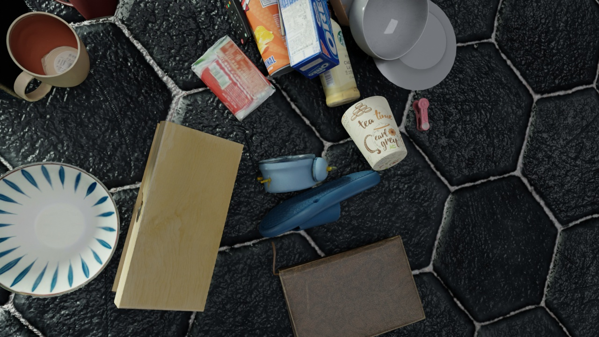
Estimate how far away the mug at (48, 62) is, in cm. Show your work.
Edges: (36, 11), (36, 101)
Real size ≈ 12.2 cm
Apparent size = 101 − 11 = 90 px
Focal length ≈ 430 px
Distance = focal length × real size ÷ apparent size = 430 × 12.2 ÷ 90 = 58.3 cm
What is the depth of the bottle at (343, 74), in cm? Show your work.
Edges: (331, 20), (354, 101)
Real size ≈ 13.8 cm
Apparent size = √((354 − 331)² + (101 − 20)²) = 84 px
Distance = focal length × real size ÷ apparent size = 430 × 13.8 ÷ 84 = 70.6 cm
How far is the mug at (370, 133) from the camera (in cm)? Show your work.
Edges: (358, 101), (391, 166)
Real size ≈ 12.0 cm
Apparent size = √((391 − 358)² + (166 − 101)²) = 73 px
Distance = focal length × real size ÷ apparent size = 430 × 12.0 ÷ 73 = 70.7 cm
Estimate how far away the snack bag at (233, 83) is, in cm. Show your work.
Edges: (207, 50), (258, 106)
Real size ≈ 12.0 cm
Apparent size = √((258 − 207)² + (106 − 50)²) = 76 px
Distance = focal length × real size ÷ apparent size = 430 × 12.0 ÷ 76 = 67.9 cm
